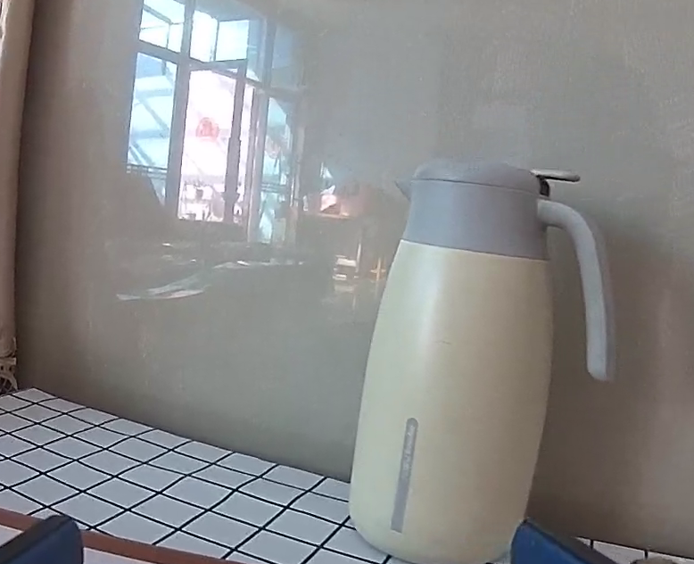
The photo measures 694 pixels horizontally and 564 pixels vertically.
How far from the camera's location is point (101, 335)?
28.32 inches

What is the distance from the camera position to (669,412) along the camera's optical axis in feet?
1.629

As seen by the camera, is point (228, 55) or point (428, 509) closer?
point (428, 509)

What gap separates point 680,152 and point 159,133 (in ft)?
1.664

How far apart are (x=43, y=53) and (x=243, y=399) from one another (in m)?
0.503

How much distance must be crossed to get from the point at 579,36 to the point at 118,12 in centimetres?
50.0

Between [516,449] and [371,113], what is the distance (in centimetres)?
32.1

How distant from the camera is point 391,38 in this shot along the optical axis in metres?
0.578

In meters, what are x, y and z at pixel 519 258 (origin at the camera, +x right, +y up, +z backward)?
(0.112, 0.017, -0.422)

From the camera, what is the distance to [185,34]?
662 millimetres

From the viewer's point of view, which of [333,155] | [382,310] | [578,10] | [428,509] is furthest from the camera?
[333,155]

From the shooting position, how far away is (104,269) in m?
0.714

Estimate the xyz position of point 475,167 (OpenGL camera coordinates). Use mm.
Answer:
(83, 75, -421)

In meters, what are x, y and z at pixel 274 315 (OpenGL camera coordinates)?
(-0.069, -0.032, -0.633)

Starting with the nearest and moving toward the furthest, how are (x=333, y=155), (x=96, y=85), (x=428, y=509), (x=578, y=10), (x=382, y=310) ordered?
(x=428, y=509), (x=382, y=310), (x=578, y=10), (x=333, y=155), (x=96, y=85)

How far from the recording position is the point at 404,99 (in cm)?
57.6

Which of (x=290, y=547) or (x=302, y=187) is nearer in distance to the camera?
(x=290, y=547)

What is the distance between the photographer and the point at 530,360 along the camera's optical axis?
1.399 ft

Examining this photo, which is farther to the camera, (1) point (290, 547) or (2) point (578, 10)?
(2) point (578, 10)

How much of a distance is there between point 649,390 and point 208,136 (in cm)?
47.7

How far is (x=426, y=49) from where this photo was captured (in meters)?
0.566

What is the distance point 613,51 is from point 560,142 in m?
0.094

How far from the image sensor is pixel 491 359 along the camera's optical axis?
0.418 meters
